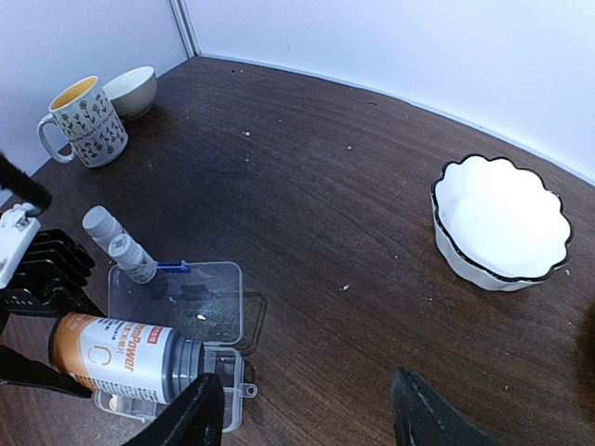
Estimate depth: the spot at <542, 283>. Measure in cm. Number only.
23.1
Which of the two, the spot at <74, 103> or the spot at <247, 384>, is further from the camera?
spot at <74, 103>
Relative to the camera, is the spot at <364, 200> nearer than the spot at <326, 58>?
Yes.
